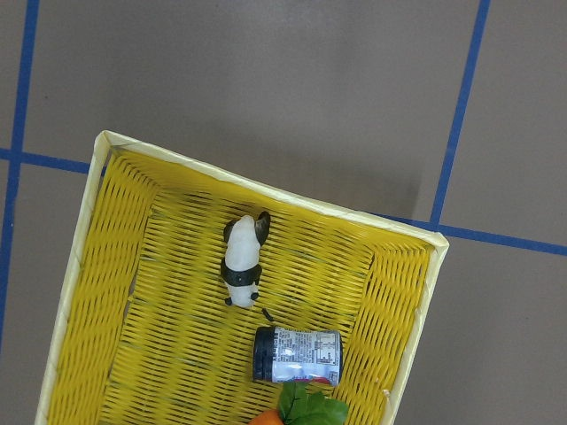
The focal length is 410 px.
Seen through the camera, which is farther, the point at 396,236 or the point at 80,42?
the point at 80,42

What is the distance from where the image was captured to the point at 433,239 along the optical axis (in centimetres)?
32.4

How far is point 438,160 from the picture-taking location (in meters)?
0.396

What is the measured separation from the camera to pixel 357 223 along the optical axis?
0.332 meters

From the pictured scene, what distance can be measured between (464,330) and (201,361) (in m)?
0.268

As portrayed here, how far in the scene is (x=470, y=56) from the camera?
0.385m

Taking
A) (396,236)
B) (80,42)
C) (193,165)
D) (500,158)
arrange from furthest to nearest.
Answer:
(500,158) → (80,42) → (396,236) → (193,165)

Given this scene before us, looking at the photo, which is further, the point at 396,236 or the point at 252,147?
the point at 252,147

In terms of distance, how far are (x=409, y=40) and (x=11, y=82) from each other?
361mm

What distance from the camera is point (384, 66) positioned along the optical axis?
1.249 ft

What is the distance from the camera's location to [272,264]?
391 millimetres

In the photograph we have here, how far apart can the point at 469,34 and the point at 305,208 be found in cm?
23.5

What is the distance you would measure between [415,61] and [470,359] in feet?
1.005

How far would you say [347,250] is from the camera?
0.391 meters

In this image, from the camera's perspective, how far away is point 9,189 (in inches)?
14.65

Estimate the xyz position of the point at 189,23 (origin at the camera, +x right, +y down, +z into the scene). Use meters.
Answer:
(-0.084, -0.168, 0.364)

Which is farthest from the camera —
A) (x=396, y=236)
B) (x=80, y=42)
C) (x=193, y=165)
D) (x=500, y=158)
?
(x=500, y=158)

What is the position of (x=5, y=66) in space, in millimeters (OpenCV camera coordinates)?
(-245, -127, 358)

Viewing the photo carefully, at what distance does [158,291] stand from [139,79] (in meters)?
0.196

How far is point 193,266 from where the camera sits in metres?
0.386

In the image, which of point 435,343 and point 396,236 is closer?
point 396,236

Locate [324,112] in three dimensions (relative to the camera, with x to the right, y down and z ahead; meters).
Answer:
(0.038, -0.092, 0.382)

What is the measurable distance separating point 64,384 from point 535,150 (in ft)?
1.573
